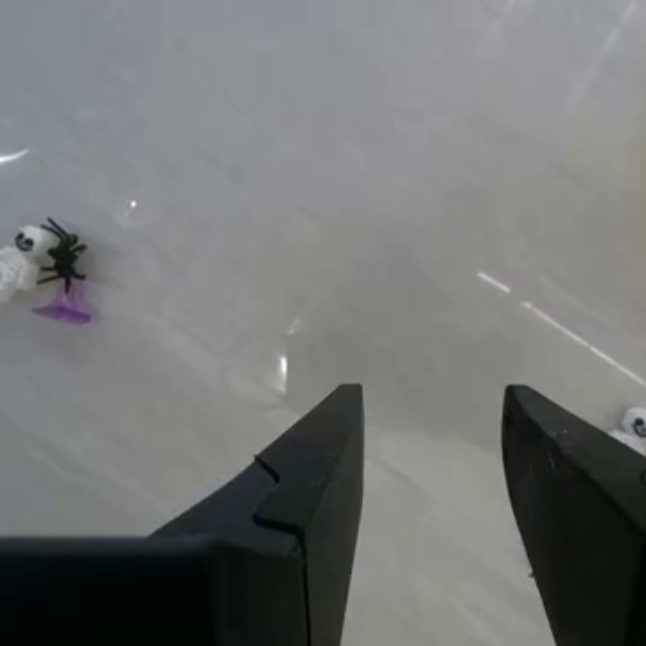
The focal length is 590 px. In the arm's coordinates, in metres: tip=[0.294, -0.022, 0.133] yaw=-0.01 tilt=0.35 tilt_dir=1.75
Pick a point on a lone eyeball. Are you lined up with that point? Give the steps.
Lone eyeball: pixel (637, 426)
Going straight down, the gripper lands at: (440, 362)
Gap right in the image ≈ 0.084 m
Gap up in the image ≈ -0.027 m
Image right, in the arm's axes = (cos(yaw), sin(yaw)) = (cos(-0.01), sin(-0.01)) = (1.000, -0.010)
Image up, in the arm's axes = (-sin(yaw), cos(yaw)) = (0.010, 1.000)
Move = gap right × image right + gap up × image up = 0.084 × (1.000, -0.010) + (-0.027) × (0.010, 1.000) = (0.084, -0.028) m
New position = tip + move = (0.294, -0.022) + (0.084, -0.028) = (0.378, -0.050) m
Distance to move = √(0.084² + (-0.028)²) = 0.089 m
Lined up (within 0.02 m)? 0.089 ≥ 0.02, so no
